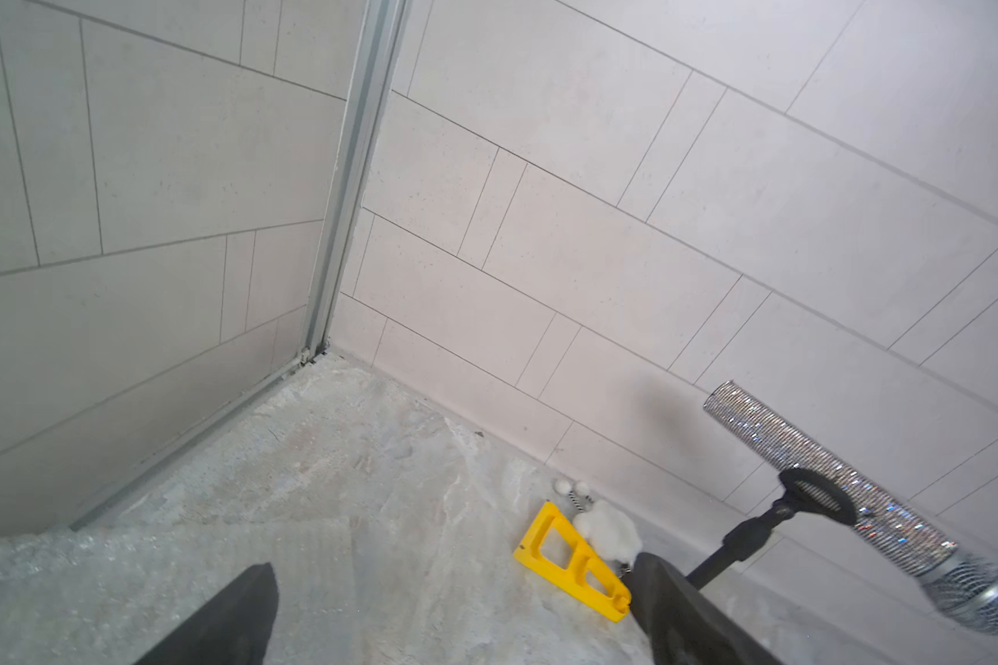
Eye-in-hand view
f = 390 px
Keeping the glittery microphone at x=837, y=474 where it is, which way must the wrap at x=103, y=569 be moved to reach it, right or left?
Right
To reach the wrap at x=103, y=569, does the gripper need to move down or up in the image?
Down
